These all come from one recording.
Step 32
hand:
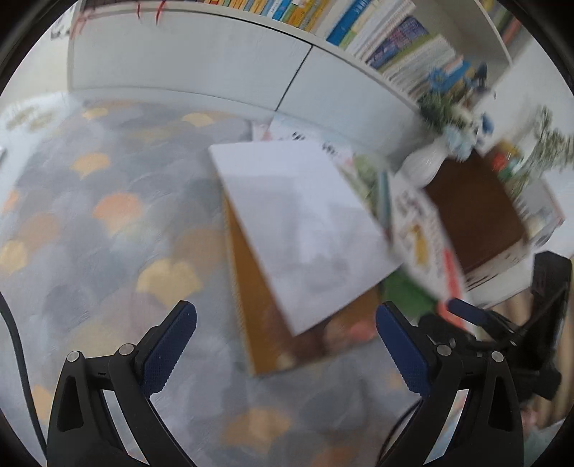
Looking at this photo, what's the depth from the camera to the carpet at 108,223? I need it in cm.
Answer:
17.2 cm
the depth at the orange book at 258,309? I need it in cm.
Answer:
20.9 cm
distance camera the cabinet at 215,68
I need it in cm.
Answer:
27.3 cm
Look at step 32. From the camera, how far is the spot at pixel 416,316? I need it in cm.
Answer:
30.6 cm
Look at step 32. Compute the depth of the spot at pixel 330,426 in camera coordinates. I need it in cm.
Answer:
17.5 cm
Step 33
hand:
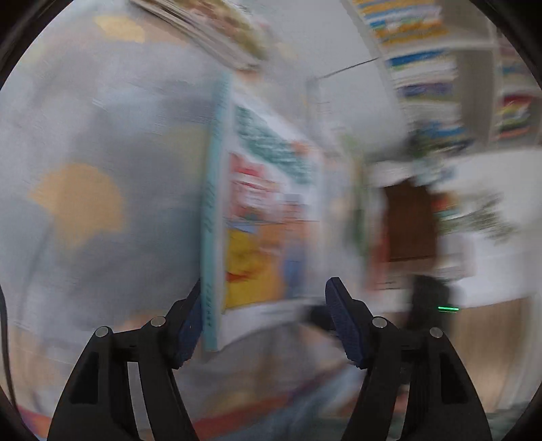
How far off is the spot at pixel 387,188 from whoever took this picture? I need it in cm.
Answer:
73.3 cm
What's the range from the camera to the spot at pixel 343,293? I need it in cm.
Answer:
9.4 cm
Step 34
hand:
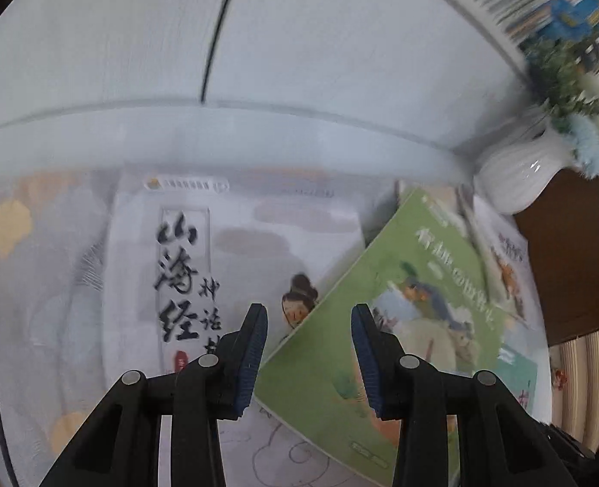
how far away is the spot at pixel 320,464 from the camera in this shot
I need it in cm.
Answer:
11.2 cm
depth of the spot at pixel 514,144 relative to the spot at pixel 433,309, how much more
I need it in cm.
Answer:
7.2 cm
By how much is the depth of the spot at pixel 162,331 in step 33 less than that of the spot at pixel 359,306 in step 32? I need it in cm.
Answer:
20.0 cm
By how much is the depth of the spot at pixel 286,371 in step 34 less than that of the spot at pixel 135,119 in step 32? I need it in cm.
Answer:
12.7 cm
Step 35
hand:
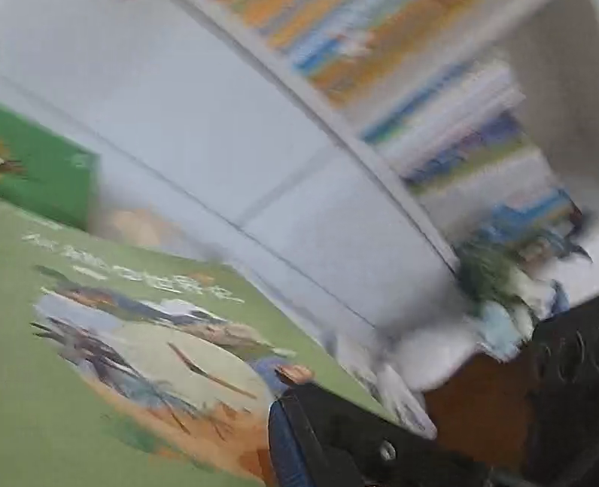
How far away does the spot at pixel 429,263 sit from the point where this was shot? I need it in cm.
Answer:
68.1 cm
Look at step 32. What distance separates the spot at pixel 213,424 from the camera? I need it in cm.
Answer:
13.7 cm
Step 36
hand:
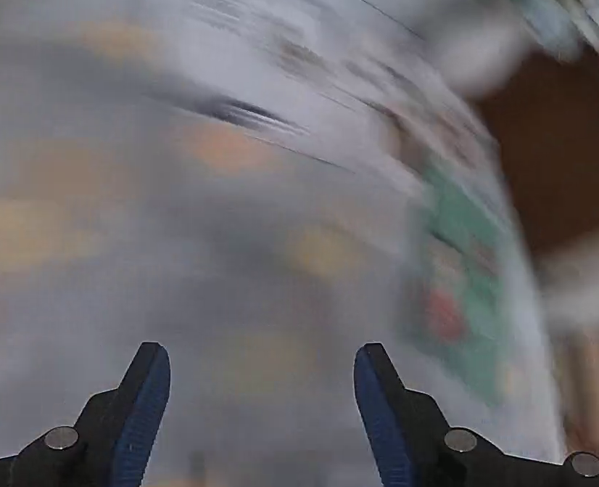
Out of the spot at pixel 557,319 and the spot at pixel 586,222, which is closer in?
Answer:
the spot at pixel 586,222
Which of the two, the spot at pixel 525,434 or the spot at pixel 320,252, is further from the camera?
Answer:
the spot at pixel 525,434
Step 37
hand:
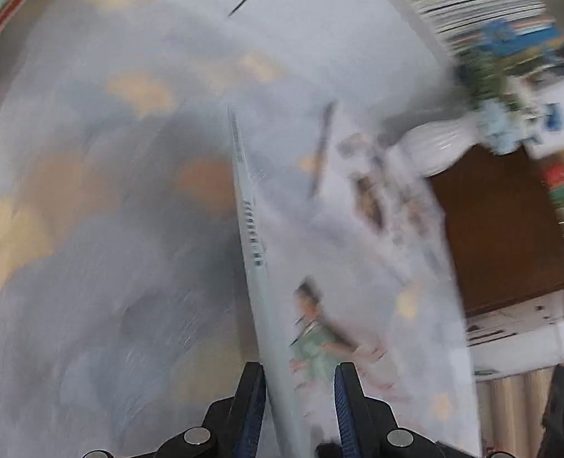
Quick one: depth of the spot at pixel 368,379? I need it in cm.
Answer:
26.7 cm
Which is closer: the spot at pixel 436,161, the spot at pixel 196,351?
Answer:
the spot at pixel 196,351
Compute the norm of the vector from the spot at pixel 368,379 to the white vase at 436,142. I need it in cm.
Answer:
42.0 cm
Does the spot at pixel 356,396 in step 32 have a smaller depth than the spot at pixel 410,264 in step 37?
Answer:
yes
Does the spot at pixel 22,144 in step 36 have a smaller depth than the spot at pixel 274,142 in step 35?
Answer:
yes
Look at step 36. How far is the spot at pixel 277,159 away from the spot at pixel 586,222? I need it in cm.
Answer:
46.4 cm
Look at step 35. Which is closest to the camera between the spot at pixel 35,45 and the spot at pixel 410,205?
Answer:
the spot at pixel 35,45
